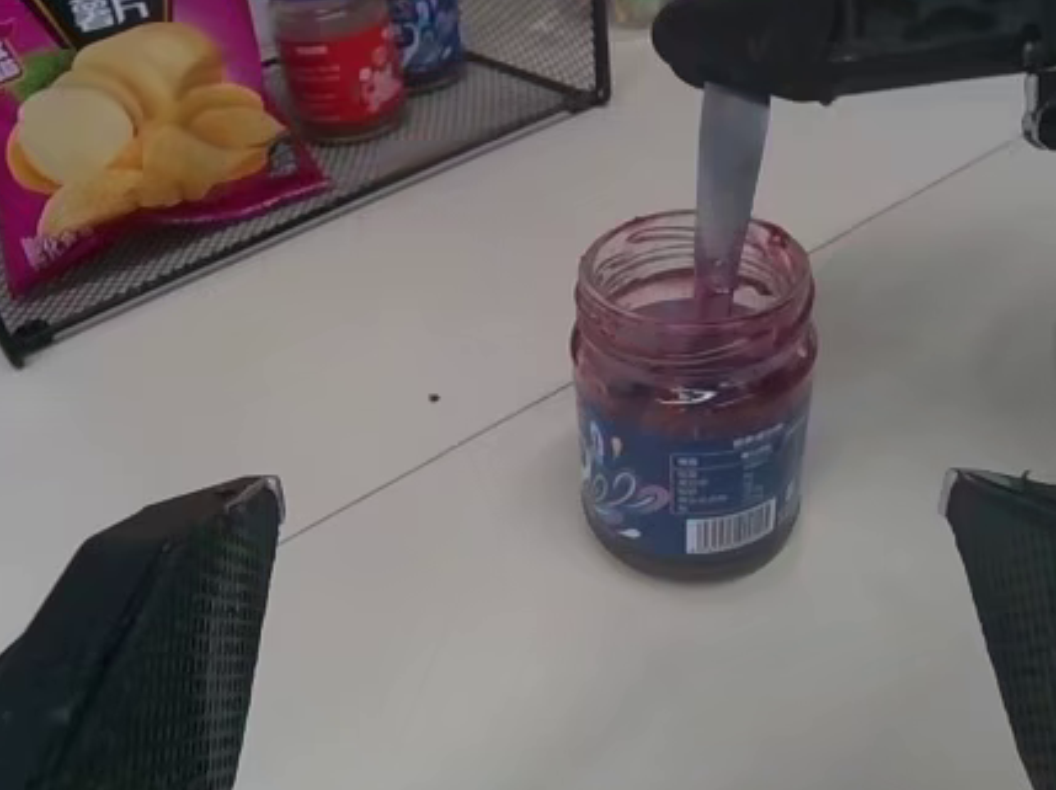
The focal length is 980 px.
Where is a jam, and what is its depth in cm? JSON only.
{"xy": [697, 399], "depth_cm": 21.0}
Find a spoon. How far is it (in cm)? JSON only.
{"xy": [722, 195], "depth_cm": 22.3}
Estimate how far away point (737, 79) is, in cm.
20.5
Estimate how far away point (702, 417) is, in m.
0.212
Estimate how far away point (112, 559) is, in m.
0.075
